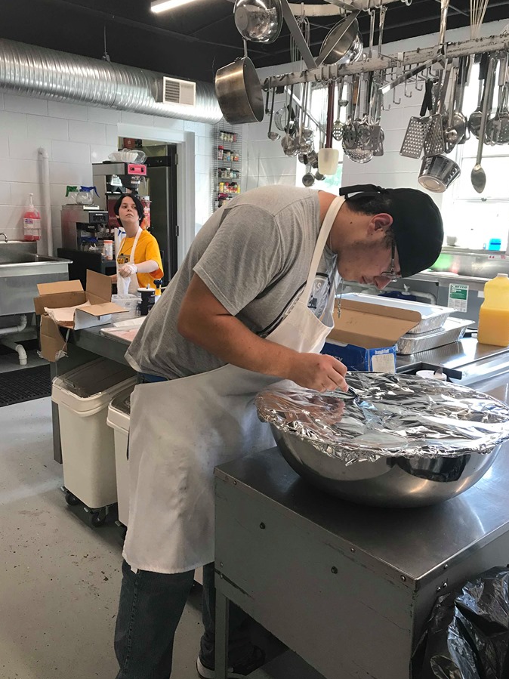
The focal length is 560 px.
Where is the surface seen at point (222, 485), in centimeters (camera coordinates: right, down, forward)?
(-7, 32, 122)

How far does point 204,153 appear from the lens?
20.6ft

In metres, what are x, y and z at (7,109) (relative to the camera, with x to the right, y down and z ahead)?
(-2.12, -1.98, 4.77)

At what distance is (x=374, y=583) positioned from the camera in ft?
3.03

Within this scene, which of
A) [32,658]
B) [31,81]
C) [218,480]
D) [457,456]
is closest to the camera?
[457,456]

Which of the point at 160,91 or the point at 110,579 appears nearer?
the point at 110,579

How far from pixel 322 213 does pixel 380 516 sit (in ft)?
2.14

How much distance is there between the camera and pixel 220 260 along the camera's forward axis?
1.16 meters

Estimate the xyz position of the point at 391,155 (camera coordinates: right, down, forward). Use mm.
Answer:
(1192, -1603, 4881)

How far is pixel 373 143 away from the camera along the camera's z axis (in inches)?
117

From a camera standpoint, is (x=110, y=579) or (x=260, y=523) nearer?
(x=260, y=523)

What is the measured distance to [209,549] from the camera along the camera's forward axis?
1.47 metres

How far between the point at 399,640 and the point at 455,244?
4.23 meters

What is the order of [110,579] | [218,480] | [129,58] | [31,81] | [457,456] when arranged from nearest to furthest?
[457,456]
[218,480]
[110,579]
[31,81]
[129,58]

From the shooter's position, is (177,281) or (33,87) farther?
(33,87)

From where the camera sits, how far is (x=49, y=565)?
7.17 ft

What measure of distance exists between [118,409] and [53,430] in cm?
97

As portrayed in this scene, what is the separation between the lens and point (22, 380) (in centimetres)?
435

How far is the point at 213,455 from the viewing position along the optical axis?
142cm

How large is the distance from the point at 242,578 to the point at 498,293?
152 centimetres

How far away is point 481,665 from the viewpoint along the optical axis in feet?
3.04

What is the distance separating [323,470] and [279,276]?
1.46 ft

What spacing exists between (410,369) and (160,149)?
5.87m
